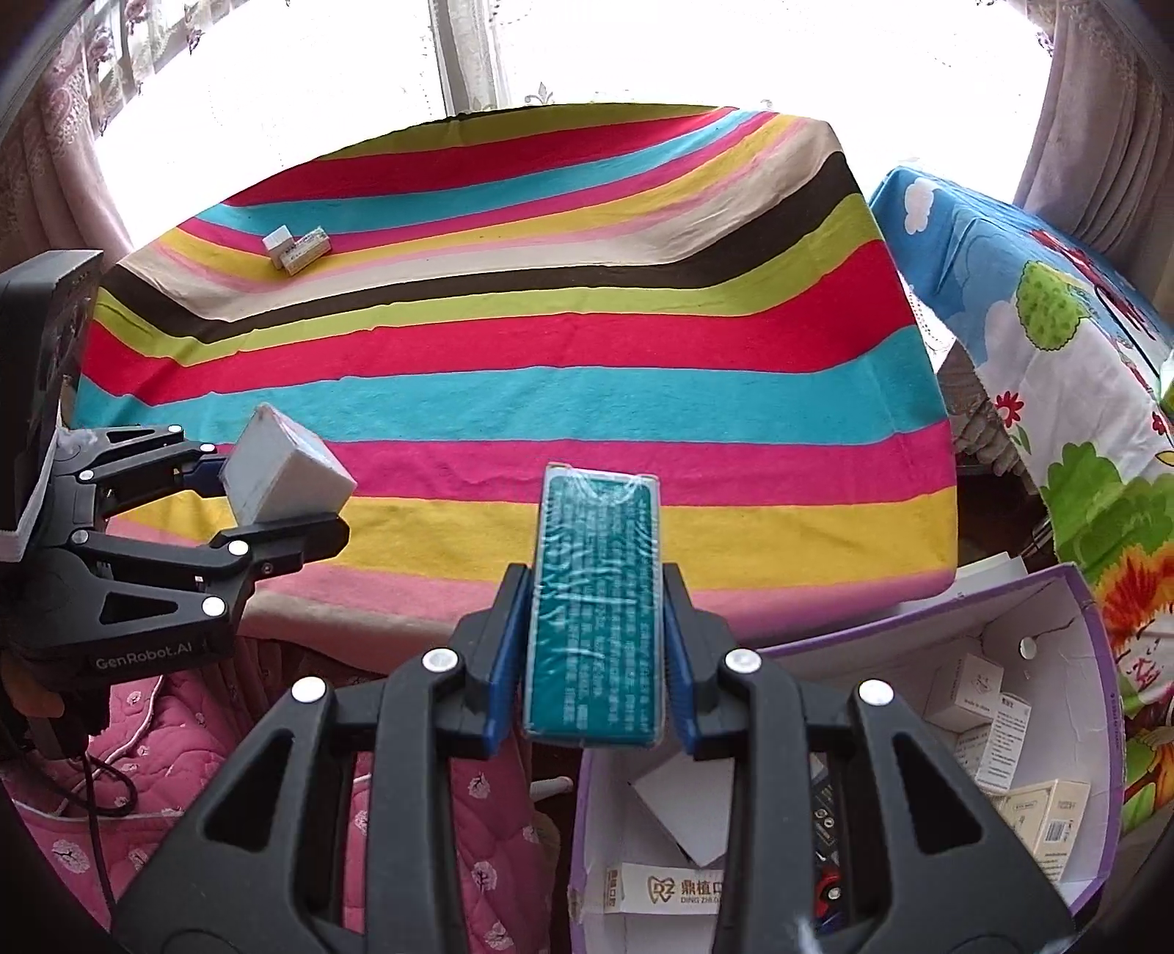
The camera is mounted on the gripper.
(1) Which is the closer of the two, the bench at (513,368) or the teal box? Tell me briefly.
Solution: The teal box is closer to the camera.
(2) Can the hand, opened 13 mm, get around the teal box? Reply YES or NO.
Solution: NO.
